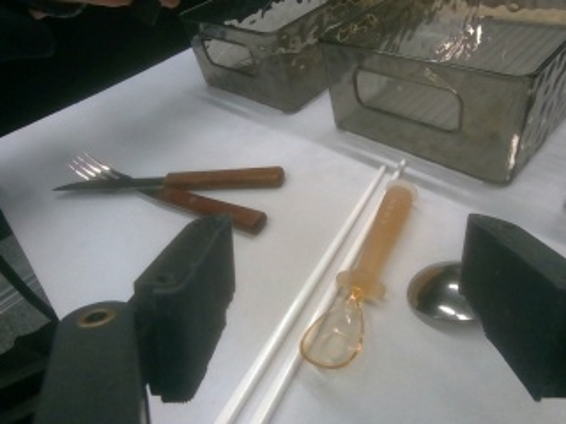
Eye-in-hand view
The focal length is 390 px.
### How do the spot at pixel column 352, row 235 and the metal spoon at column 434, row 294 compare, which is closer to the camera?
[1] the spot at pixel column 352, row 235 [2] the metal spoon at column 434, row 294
[2] the metal spoon at column 434, row 294

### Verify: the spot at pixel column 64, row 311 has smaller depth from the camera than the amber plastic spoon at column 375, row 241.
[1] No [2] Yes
[1] No

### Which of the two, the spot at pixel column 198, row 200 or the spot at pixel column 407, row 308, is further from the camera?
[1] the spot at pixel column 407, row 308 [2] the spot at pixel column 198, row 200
[2] the spot at pixel column 198, row 200

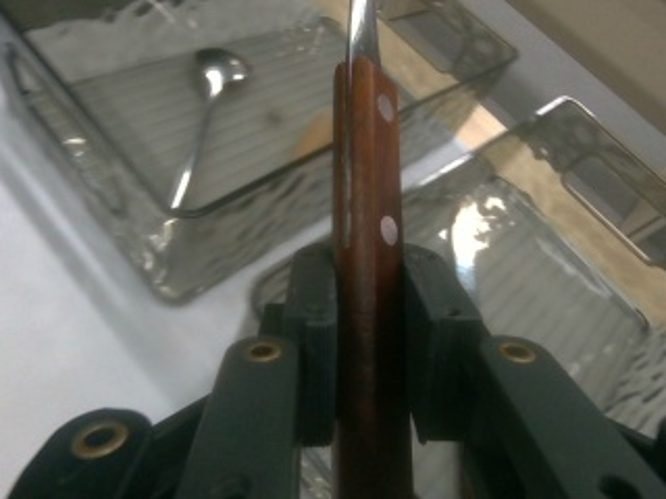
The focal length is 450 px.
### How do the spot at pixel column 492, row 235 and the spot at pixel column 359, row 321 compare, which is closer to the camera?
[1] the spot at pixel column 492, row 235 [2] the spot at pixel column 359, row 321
[2] the spot at pixel column 359, row 321

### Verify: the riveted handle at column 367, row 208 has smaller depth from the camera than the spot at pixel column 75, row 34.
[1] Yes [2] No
[1] Yes

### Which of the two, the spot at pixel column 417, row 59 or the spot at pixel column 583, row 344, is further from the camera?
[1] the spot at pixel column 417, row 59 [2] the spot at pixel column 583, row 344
[1] the spot at pixel column 417, row 59

